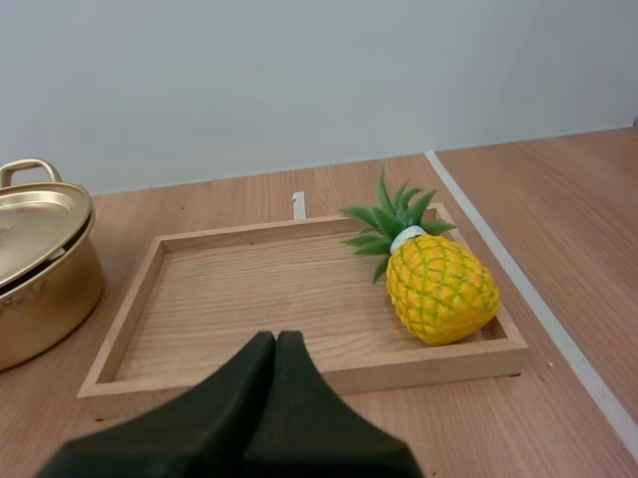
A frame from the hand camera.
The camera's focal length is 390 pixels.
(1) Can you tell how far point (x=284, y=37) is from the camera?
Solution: Its depth is about 39.0 centimeters.
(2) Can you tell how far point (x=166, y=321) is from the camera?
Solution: Its depth is about 28.5 centimeters.
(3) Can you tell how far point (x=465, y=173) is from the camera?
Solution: Its depth is about 42.7 centimeters.
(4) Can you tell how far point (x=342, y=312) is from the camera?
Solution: Its depth is about 27.5 centimeters.
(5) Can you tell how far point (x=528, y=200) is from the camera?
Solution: Its depth is about 37.3 centimeters.
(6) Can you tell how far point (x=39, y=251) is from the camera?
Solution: Its depth is about 26.4 centimeters.
